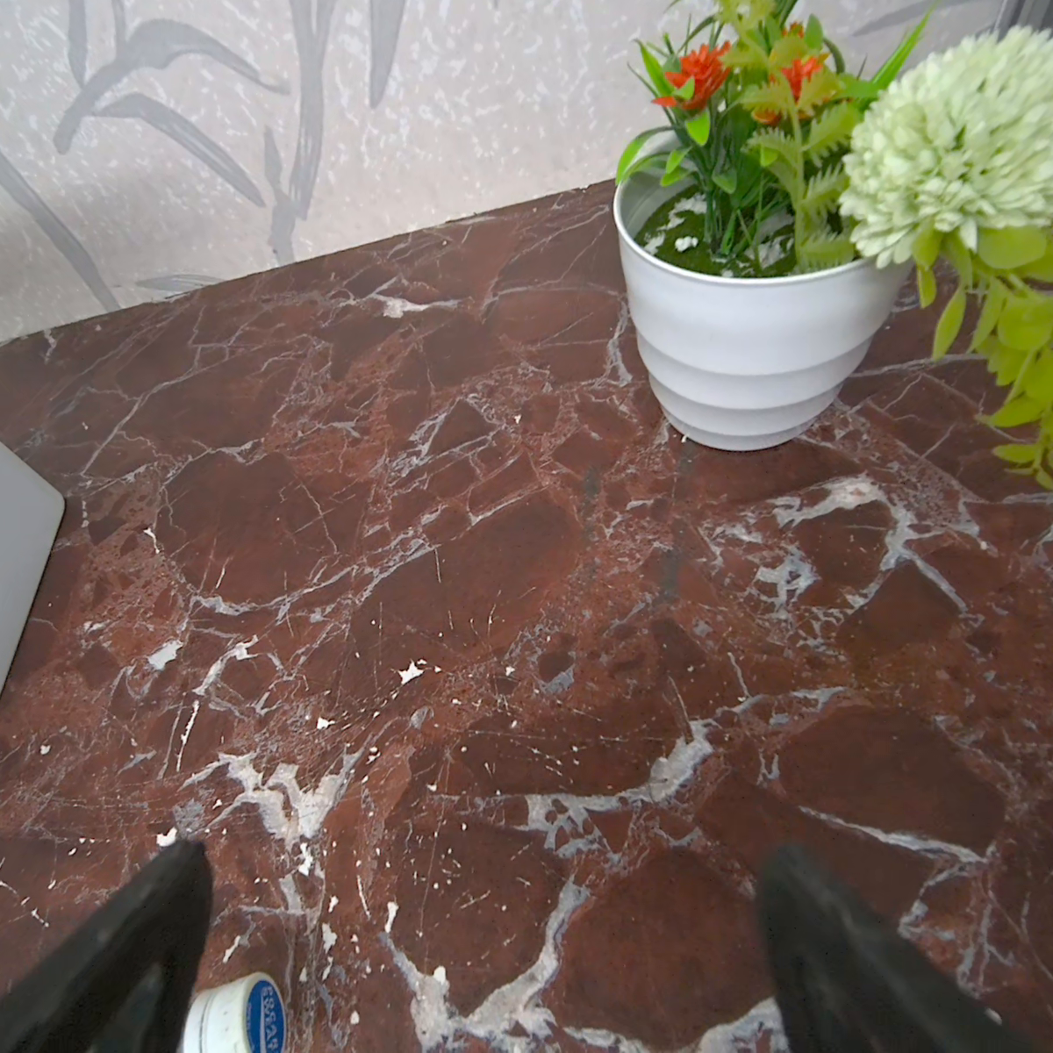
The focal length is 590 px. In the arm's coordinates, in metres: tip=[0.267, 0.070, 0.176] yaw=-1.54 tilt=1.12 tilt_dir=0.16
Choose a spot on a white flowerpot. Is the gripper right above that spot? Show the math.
White flowerpot: at (751, 348)
Where the gripper would land: (584, 942)
Error right in the picture ≈ 0.103 m
Error up in the picture ≈ 0.189 m
Picture right, in the arm's axes = (cos(yaw), sin(yaw)) = (cos(-1.54), sin(-1.54)) = (0.031, -1.000)
Picture up, in the arm's axes = (-sin(yaw), cos(yaw)) = (1.000, 0.031)
Move = error right × picture right + error up × picture up = 0.103 × (0.031, -1.000) + 0.189 × (1.000, 0.031) = (0.192, -0.097) m
New position = tip + move = (0.267, 0.070) + (0.192, -0.097) = (0.459, -0.027) m
Distance to move = √(0.192² + (-0.097)²) = 0.215 m
Lined up (within 0.02 m)? 0.215 ≥ 0.02, so no
